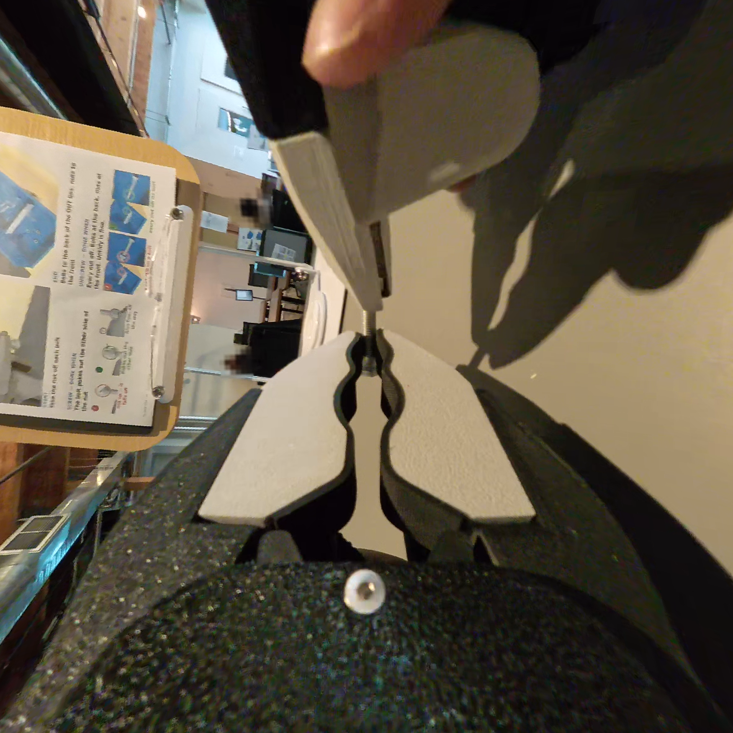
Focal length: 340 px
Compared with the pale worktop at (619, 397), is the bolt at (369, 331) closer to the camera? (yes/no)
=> no
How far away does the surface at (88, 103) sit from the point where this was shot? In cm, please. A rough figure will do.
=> about 327 centimeters
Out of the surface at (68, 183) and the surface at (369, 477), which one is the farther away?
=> the surface at (68, 183)
